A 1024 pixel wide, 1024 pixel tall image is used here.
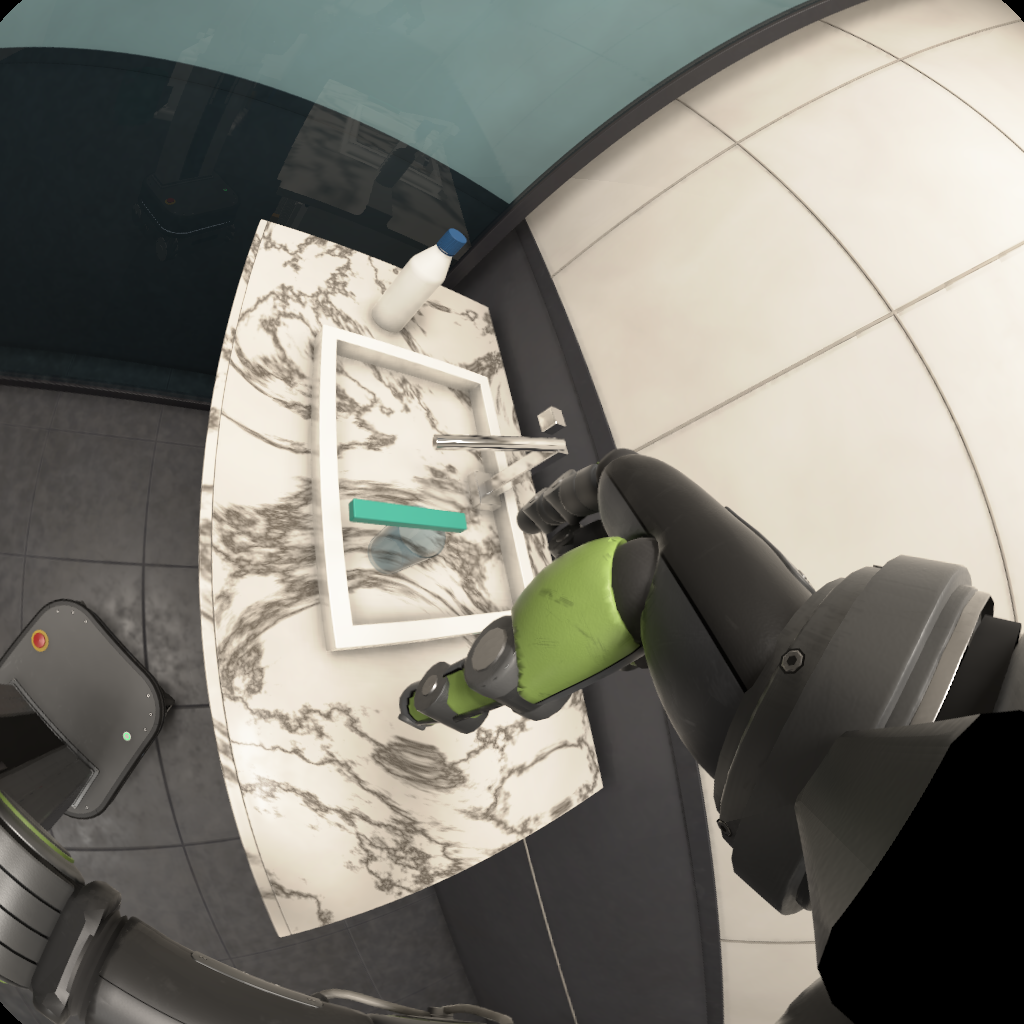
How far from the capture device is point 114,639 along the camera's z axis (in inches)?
24.43

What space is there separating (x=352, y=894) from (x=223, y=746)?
8.94 inches

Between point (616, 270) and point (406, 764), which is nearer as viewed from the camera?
point (406, 764)

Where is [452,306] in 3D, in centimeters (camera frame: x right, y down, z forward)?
(-13.4, -46.2, 88.0)

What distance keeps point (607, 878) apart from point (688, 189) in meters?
1.402

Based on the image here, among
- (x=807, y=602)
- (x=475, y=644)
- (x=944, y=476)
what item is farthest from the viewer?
(x=944, y=476)

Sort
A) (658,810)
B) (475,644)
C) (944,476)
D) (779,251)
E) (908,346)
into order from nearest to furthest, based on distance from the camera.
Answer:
(475,644), (944,476), (908,346), (779,251), (658,810)

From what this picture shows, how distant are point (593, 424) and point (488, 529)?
27.8cm

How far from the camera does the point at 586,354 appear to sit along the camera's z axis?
2.618ft

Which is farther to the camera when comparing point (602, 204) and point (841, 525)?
point (602, 204)

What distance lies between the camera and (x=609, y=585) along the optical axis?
8.6cm

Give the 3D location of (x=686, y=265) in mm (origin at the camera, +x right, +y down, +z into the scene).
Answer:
(316, -446, 641)

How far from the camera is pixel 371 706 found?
1.491 feet

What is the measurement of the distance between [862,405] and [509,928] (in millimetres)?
1459

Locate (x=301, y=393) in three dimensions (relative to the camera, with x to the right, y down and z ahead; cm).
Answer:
(-29.9, -16.9, 54.2)

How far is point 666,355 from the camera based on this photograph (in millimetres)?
672

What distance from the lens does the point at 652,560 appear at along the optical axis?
8.5 cm

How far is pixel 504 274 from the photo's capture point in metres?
0.999

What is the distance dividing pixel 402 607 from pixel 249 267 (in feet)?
1.986

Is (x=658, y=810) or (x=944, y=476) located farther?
(x=658, y=810)

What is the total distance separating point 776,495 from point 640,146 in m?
0.843

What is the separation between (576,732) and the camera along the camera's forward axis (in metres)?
0.662

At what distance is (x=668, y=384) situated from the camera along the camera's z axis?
2.194ft
